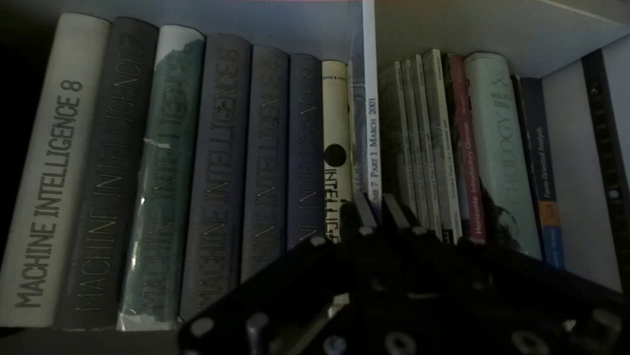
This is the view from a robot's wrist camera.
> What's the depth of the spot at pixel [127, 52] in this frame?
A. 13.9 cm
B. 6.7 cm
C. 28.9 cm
C.
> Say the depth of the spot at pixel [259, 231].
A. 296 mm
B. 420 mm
A.
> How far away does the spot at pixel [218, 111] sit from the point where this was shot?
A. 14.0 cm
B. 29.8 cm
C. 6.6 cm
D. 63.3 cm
B.
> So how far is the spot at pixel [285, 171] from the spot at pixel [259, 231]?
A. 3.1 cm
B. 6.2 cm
B.
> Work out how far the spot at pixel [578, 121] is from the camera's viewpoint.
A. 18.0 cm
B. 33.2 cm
B.
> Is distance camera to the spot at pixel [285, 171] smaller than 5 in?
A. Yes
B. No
B.
